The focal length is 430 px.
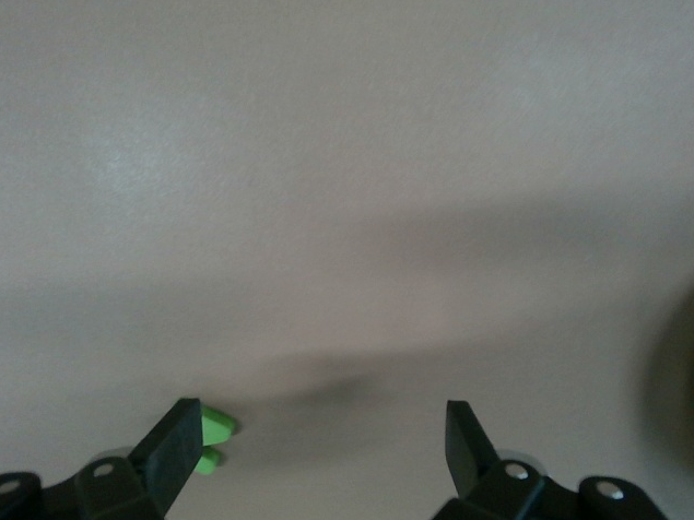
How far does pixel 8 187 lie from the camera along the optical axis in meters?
0.20

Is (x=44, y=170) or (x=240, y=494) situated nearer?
(x=44, y=170)

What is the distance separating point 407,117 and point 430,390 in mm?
131

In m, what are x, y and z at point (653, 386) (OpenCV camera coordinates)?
(0.153, 0.063, 0.208)

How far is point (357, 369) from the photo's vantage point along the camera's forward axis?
8.20 inches

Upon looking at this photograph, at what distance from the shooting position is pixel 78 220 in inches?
7.86

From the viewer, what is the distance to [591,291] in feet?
0.66

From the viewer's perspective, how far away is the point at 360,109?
0.19 m

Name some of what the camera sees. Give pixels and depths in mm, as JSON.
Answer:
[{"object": "green letter", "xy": [212, 440], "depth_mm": 207}]

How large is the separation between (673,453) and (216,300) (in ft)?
0.80

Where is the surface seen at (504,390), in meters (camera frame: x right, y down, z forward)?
(0.078, 0.065, 0.209)

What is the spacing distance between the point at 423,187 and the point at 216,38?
0.11 meters

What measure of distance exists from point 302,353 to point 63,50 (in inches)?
6.86

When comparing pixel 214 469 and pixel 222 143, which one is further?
pixel 214 469

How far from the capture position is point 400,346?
20.6cm

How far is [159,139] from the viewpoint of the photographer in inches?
7.62

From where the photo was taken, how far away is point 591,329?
20.4 centimetres
